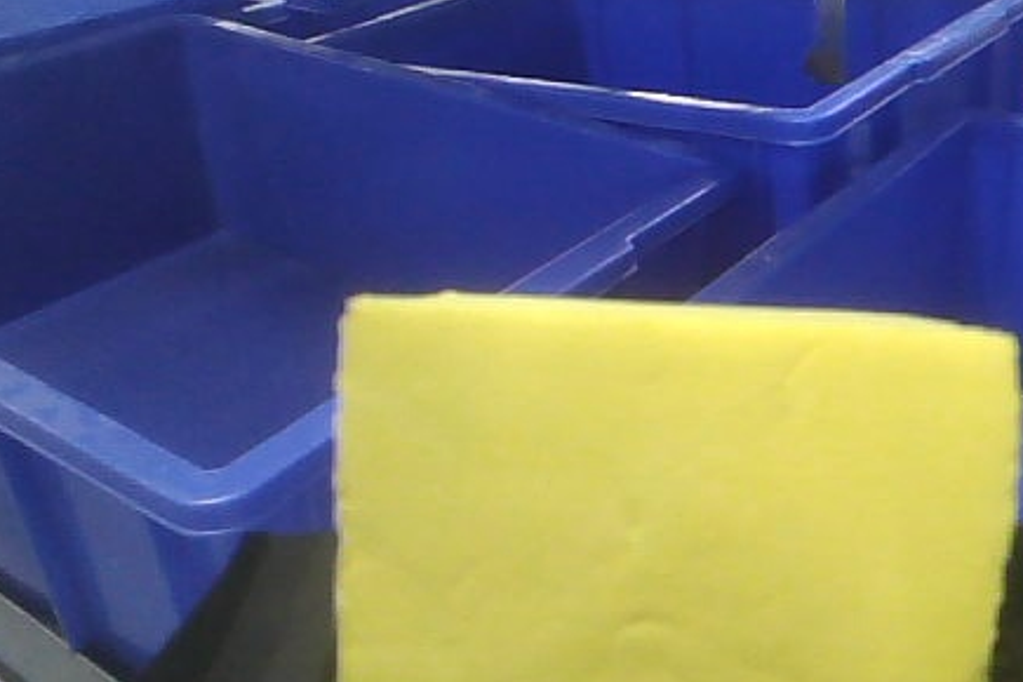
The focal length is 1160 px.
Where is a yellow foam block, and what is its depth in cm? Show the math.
Position in the image: (673, 563)
Edges: (337, 593), (1000, 600)
Apparent size = √((1000 − 337)² + (600 − 593)²) = 663 px
Actual size ≈ 5.2 cm
Distance from the camera = focal length × actual size / apparent size = 1160 × 5.2 / 663 = 9.1 cm
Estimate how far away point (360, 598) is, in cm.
9.0
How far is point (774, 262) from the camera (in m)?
0.519
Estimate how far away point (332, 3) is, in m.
0.970
